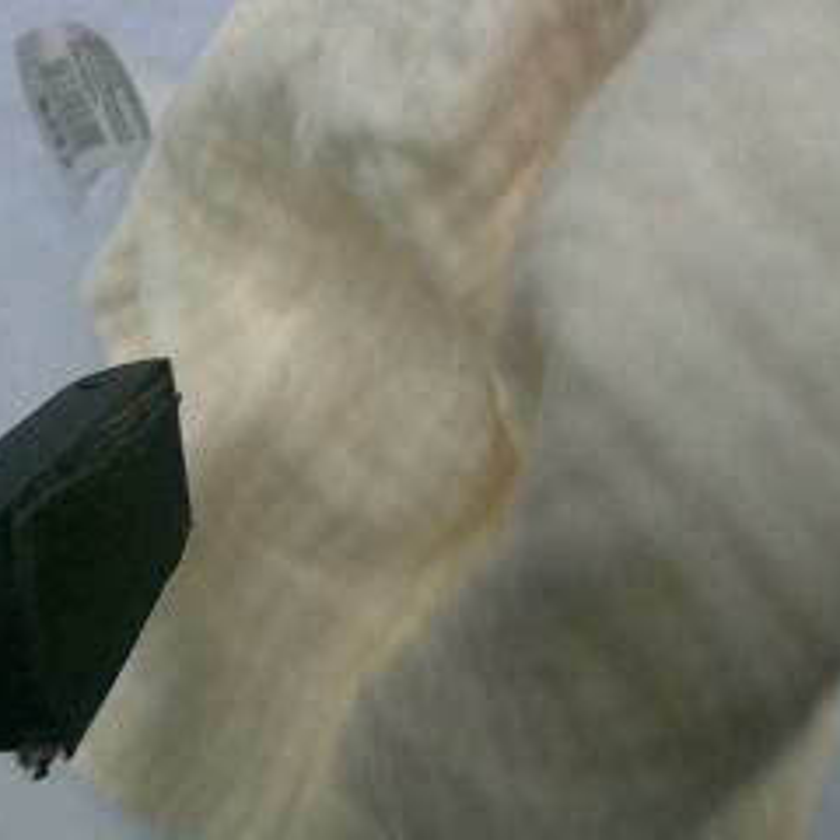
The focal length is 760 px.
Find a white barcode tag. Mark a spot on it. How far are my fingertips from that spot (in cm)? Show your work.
Where the fingertips would meet: at (512, 433), depth: about 11.2 cm
White barcode tag: at (78, 96), depth: about 17.6 cm
Forward = object depth - fingertip depth = 17.6 - 11.2 = 6.4 cm
Right of the fingertips: about -9.5 cm
Down from the fingertips: about -7.8 cm
Total distance = sqrt(forward^2 + right^2 + down^2) = sqrt(6.4^2 + (-9.5)^2 + (-7.8)^2) = 13.9 cm
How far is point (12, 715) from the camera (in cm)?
7.3
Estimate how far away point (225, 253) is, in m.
0.164
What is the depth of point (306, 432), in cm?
14.8
